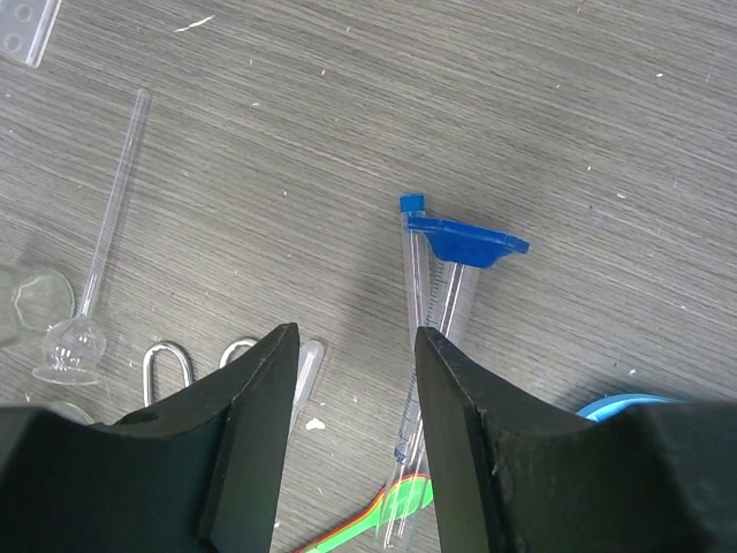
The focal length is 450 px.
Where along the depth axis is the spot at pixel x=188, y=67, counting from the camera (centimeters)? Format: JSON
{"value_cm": 26.2}
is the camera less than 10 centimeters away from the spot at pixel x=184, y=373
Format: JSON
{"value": false}
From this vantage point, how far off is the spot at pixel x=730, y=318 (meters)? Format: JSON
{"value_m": 0.226}
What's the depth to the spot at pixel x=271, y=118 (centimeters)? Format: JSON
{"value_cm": 25.6}
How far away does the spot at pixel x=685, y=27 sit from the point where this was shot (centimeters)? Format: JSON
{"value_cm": 22.7}
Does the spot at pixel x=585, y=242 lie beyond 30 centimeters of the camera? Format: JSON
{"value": false}
